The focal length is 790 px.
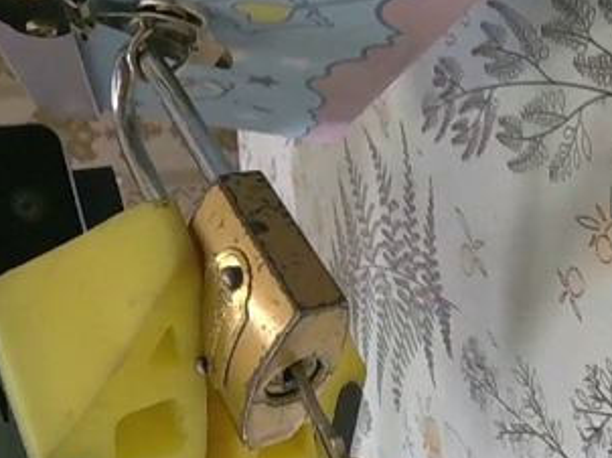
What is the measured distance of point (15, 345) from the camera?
0.118m

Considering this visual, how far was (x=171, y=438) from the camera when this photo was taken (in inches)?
4.68

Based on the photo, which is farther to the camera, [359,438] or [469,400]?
[359,438]

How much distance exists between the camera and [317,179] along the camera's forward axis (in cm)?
36.8

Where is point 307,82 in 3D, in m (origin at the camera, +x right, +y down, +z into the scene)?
(0.000, -0.030, 0.160)

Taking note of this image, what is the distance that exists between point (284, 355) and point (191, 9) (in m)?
0.058

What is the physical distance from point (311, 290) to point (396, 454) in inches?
7.77

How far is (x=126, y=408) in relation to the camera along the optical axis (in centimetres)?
11.1

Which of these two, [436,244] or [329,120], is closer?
[329,120]

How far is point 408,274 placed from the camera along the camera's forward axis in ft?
0.803

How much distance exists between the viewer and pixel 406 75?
227mm

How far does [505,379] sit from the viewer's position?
17.8 cm

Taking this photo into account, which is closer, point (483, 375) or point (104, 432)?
point (104, 432)

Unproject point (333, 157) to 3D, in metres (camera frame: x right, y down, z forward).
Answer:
(0.012, -0.030, 0.330)

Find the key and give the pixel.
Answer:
(321, 424)

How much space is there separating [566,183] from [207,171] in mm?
69

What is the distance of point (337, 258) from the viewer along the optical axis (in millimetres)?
343

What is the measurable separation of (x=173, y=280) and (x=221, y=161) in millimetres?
18
